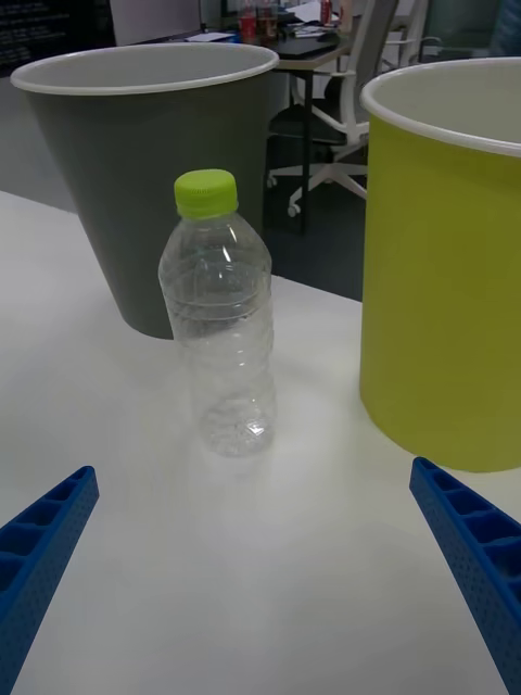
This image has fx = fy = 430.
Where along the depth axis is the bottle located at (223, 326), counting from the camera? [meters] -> About 0.241 meters.
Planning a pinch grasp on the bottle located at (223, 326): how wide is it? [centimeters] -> Probably around 6.2 centimeters.
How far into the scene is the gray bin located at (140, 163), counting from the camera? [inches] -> 11.8 inches, roughly.
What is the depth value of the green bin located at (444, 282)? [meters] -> Roughly 0.218 meters.
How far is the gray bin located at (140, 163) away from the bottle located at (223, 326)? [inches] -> Close to 5.8 inches.
